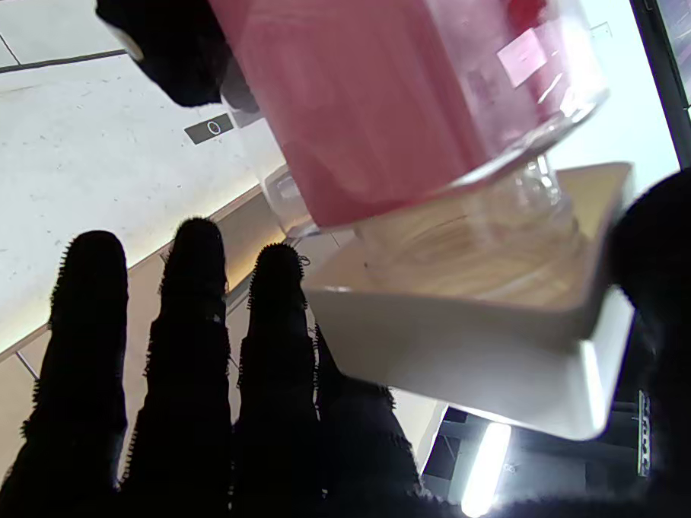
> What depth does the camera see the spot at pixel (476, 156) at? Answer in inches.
3
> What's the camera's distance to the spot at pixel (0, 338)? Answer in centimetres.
42
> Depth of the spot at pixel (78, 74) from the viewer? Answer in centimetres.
60
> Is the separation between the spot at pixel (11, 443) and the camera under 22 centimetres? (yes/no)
no
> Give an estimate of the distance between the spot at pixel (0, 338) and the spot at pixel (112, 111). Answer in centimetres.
39
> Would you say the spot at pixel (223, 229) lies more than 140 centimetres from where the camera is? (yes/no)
no
